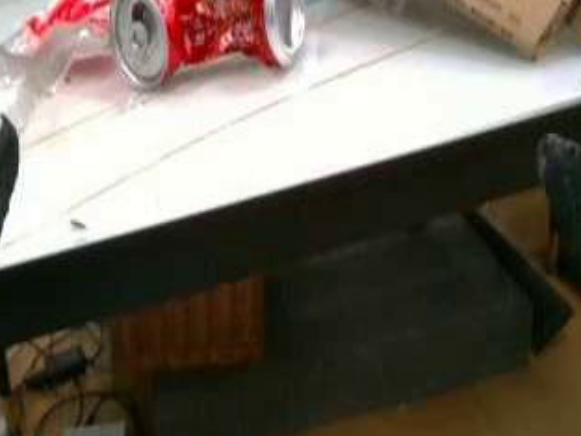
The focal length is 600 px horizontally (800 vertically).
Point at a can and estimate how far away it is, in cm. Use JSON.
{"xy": [184, 17], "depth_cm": 39.9}
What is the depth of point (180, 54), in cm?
39.7
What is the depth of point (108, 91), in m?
0.41
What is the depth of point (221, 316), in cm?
113.5
